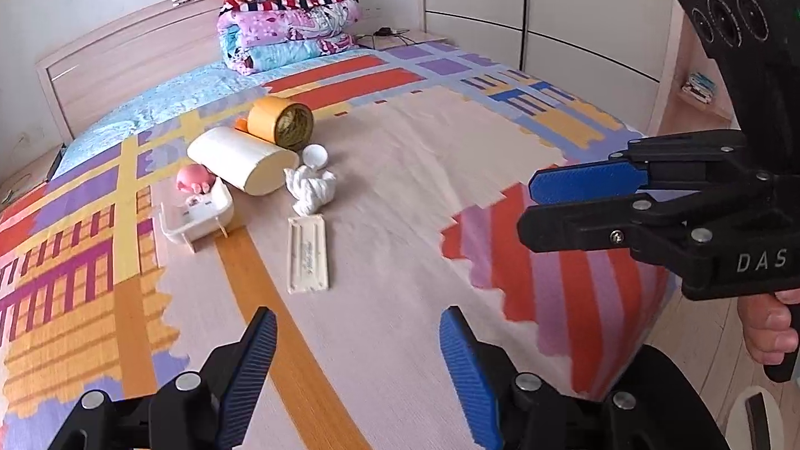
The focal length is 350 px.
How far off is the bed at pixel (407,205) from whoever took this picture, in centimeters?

About 24.5 cm

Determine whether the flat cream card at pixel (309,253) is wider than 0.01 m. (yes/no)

Yes

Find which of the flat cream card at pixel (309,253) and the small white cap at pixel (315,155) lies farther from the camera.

The small white cap

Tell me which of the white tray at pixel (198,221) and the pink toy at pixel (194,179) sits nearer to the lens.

The white tray

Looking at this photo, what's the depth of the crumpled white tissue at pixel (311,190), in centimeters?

About 23.5 cm

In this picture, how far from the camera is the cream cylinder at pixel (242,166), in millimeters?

About 246 mm

